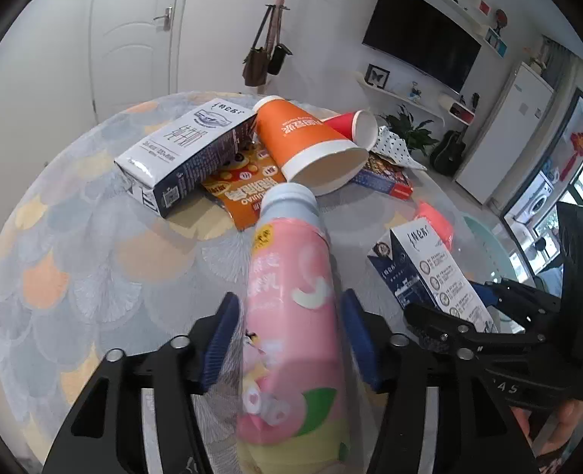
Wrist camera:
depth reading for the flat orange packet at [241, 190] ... 7 inches.
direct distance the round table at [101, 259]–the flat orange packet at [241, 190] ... 5 inches.
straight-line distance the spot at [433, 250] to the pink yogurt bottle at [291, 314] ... 5 inches.
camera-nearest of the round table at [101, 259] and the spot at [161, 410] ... The spot at [161, 410].
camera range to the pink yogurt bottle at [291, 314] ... 4 inches.
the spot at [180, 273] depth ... 5 inches.
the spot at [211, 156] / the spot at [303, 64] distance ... 66 inches.
